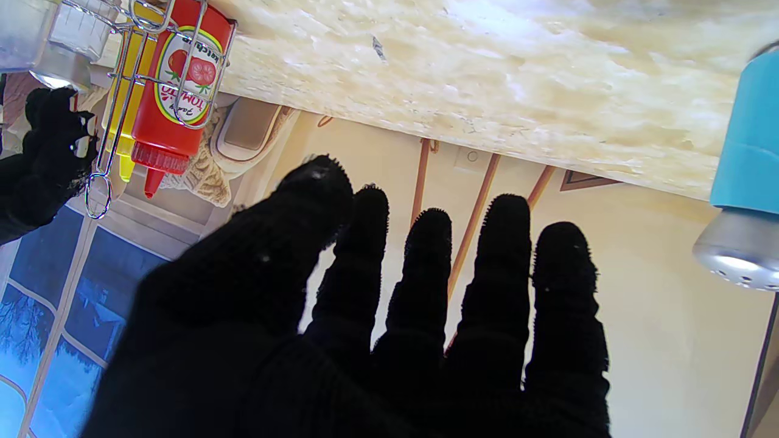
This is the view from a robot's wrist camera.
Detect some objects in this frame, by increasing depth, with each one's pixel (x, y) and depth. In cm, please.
- glass shaker: [77, 39], 22.7 cm
- red ketchup bottle: [163, 145], 26.2 cm

